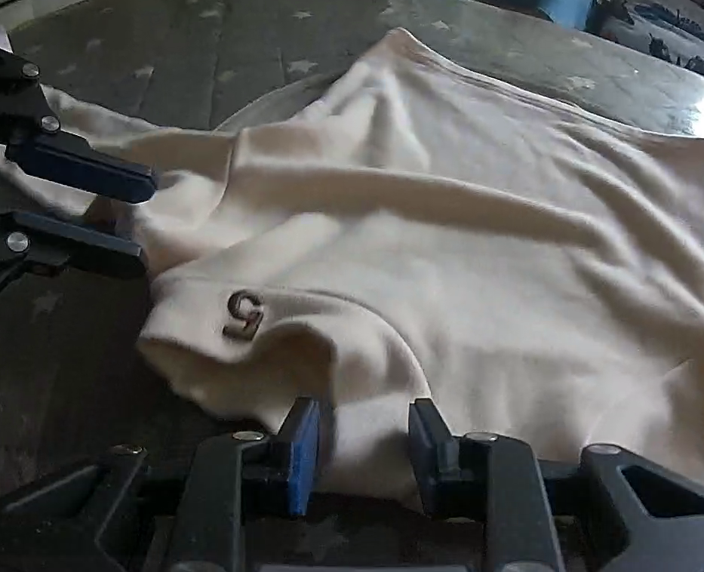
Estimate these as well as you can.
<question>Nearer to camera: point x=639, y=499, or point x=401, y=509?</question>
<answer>When point x=639, y=499 and point x=401, y=509 are compared by distance to the camera, the closer is point x=639, y=499.</answer>
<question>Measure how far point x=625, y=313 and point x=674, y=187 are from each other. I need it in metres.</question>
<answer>The straight-line distance between point x=625, y=313 and point x=674, y=187 is 0.134 m.</answer>
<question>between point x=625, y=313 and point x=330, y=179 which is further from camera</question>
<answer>Of the two, point x=625, y=313 and point x=330, y=179, the farther is point x=330, y=179.</answer>
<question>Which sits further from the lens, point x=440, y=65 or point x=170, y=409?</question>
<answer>Of point x=170, y=409 and point x=440, y=65, the one with the larger depth is point x=440, y=65.</answer>
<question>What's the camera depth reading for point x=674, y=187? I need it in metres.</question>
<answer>Point x=674, y=187 sits 0.309 m from the camera.</answer>
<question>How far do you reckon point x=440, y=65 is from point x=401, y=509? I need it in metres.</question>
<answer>The estimated distance from point x=401, y=509 to point x=440, y=65 is 0.348 m.</answer>
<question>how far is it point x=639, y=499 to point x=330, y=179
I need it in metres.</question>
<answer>From point x=639, y=499 to point x=330, y=179 it is 0.234 m.</answer>
